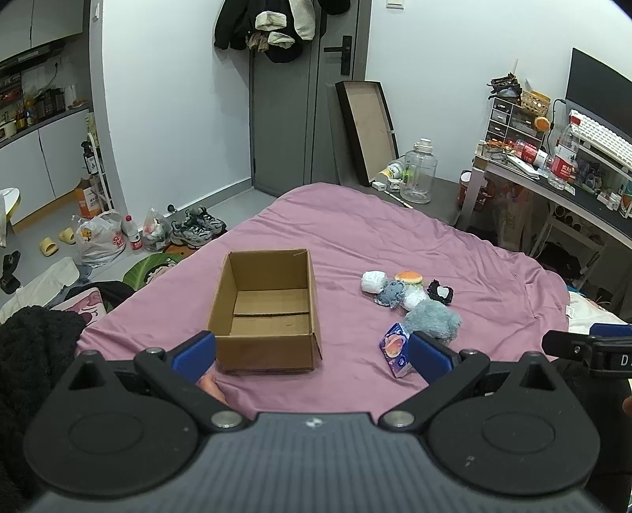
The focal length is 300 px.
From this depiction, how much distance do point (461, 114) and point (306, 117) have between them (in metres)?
0.81

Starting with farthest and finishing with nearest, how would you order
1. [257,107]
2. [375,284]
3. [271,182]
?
[271,182], [257,107], [375,284]

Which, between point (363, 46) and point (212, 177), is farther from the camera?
point (212, 177)

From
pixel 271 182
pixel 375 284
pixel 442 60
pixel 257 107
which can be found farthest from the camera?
pixel 271 182

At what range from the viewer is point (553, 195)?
1.876 ft

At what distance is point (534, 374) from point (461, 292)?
55.2 centimetres

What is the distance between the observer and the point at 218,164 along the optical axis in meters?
1.64

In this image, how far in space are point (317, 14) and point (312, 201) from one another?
105.1cm

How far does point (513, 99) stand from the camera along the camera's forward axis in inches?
28.93

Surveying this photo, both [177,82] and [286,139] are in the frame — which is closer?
[177,82]

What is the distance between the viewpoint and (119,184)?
118.1 cm

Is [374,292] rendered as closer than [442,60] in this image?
Yes

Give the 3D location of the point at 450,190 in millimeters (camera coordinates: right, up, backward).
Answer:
(558, 292, -1071)

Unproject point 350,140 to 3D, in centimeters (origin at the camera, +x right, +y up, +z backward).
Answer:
(13.7, 43.8, -98.6)

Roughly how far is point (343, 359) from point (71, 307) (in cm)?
110.4

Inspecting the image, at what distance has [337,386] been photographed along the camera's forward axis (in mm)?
404

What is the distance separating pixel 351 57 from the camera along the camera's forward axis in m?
1.11

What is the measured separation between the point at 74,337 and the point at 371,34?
1487 mm

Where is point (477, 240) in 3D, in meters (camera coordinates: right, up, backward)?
(0.452, 0.062, -0.714)

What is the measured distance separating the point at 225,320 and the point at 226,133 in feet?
4.79

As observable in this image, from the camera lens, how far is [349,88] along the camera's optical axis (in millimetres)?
938

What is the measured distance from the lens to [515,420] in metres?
0.05

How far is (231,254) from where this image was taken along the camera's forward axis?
1.699ft
